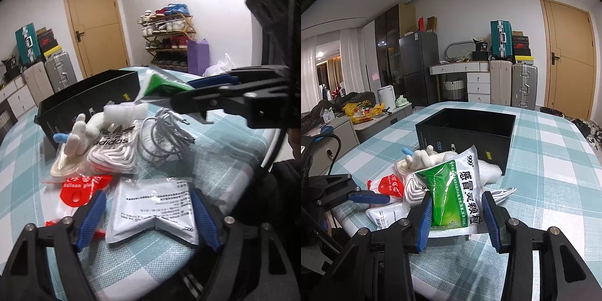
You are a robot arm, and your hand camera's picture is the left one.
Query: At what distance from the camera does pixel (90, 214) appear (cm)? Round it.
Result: 8 centimetres.
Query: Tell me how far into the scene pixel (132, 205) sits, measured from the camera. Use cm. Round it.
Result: 11 centimetres.
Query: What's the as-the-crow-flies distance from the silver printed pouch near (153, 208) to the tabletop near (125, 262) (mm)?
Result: 55 millimetres.
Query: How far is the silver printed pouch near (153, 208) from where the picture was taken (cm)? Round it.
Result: 11 centimetres.
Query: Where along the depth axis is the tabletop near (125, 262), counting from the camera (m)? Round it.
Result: 0.09 metres.
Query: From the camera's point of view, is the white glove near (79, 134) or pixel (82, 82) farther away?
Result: Pixel (82, 82).
